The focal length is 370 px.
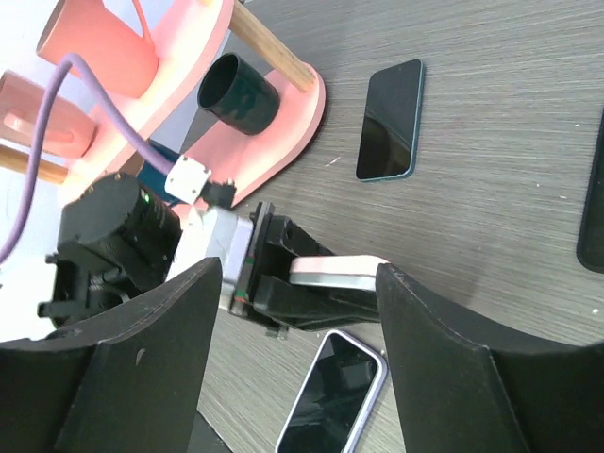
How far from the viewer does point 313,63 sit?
56.1 centimetres

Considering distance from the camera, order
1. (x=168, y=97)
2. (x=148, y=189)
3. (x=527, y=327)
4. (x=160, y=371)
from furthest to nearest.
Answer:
1. (x=168, y=97)
2. (x=527, y=327)
3. (x=148, y=189)
4. (x=160, y=371)

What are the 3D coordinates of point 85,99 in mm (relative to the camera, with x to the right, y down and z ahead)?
(-365, -211, 612)

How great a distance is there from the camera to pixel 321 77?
515mm

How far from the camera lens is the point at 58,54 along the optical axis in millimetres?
373

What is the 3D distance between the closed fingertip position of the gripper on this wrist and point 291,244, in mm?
100

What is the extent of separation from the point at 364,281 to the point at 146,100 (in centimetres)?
34.9

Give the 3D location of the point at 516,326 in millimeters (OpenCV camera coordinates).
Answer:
(168, 79, 289)

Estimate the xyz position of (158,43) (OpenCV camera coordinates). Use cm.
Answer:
(-18.3, -23.0, 46.2)

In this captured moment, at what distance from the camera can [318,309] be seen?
0.255 meters

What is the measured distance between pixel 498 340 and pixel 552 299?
0.850 feet

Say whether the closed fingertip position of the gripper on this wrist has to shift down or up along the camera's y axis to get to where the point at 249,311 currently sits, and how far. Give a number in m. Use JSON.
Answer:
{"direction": "down", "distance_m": 0.037}

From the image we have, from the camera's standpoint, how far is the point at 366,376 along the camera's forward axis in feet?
1.133

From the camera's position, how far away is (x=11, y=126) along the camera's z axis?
0.434m

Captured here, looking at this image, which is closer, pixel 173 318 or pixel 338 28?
pixel 173 318

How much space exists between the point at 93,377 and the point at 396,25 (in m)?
0.522

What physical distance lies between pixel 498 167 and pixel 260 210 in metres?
0.226

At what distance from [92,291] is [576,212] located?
0.379 metres

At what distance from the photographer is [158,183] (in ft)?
1.767

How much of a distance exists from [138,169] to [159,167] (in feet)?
1.151

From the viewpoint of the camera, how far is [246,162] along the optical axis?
21.56 inches

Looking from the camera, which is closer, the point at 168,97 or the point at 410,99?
the point at 168,97

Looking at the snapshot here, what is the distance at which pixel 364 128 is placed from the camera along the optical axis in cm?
44.7

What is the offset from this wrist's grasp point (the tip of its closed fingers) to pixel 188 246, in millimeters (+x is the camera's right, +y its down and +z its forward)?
(-57, -7, 43)

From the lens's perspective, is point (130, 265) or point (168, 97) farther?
point (168, 97)

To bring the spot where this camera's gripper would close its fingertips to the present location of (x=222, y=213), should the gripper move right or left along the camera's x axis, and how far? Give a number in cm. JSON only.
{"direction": "left", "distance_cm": 4.0}

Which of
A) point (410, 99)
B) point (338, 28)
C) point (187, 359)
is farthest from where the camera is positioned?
point (338, 28)
